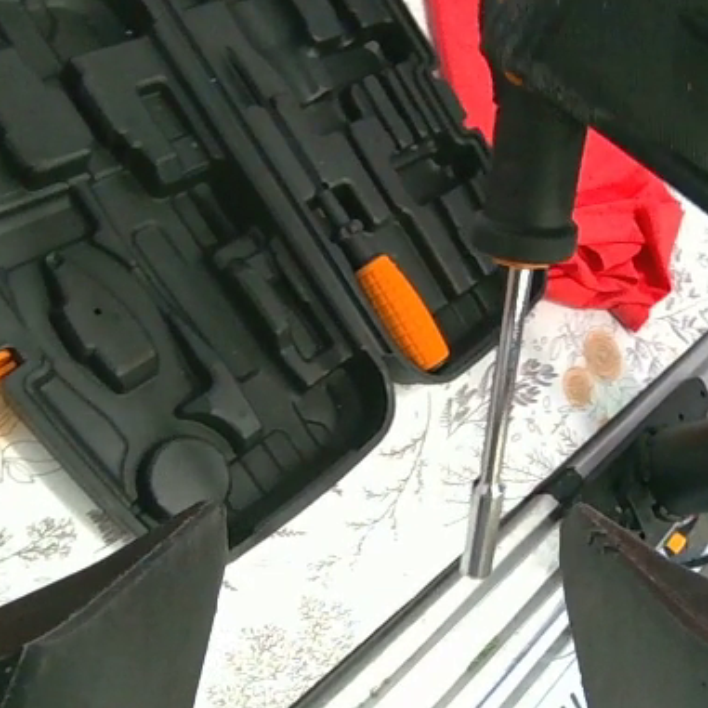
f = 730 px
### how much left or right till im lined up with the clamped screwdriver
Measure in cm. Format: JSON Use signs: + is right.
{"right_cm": 3.1}

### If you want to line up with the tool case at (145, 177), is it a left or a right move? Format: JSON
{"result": "left"}

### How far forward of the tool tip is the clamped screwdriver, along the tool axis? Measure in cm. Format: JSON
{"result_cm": 5.8}

